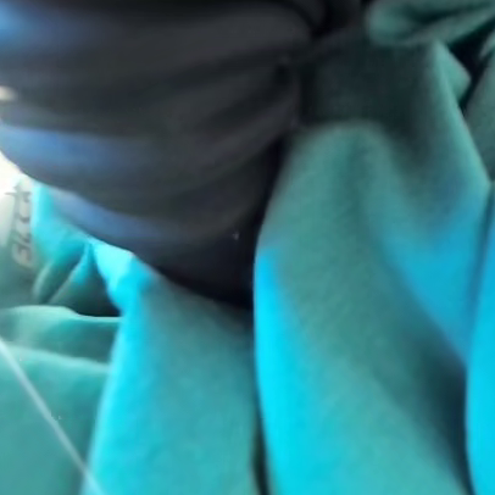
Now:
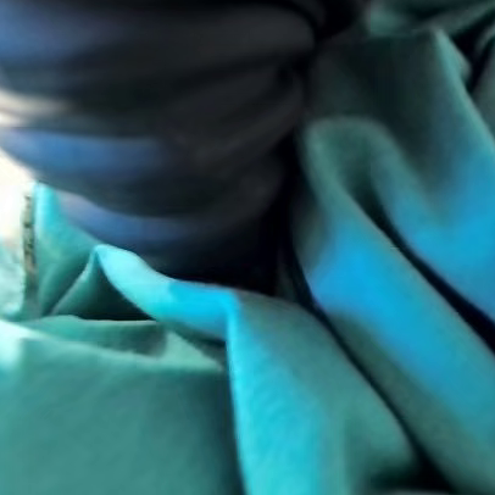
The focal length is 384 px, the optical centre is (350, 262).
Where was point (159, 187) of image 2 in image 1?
on the gripper
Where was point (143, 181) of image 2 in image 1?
on the gripper
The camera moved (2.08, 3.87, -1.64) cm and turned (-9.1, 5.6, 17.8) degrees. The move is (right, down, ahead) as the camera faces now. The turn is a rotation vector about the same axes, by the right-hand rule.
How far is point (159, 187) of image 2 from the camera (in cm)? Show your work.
In image 1: it moves with the camera, so can't triangulate
Depth ≈ 6.0 cm
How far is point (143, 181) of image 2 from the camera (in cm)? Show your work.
In image 1: it moves with the camera, so can't triangulate
Depth ≈ 5.9 cm
